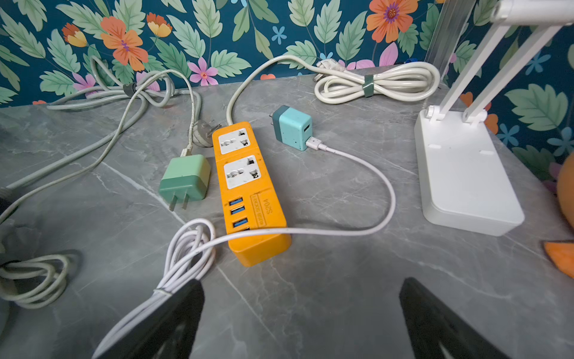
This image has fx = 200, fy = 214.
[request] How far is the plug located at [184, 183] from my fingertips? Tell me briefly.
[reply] Close to 17.4 cm.
